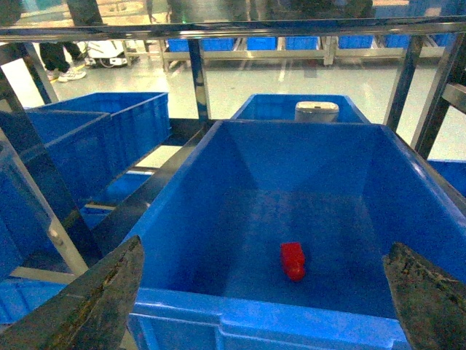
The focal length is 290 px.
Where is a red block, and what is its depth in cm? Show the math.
Location: (293, 260)
Opposite edges: (291, 242), (293, 280)
Size in pixels = sqrt((293 - 291)^2 + (280 - 242)^2) = 38 px
Physical size ≈ 6.1 cm
Distance = focal length * physical size / size in pixels = 290 * 6.1 / 38 = 46.6 cm
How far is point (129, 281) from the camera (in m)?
0.086
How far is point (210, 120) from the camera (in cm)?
109.1
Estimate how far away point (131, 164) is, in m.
0.887
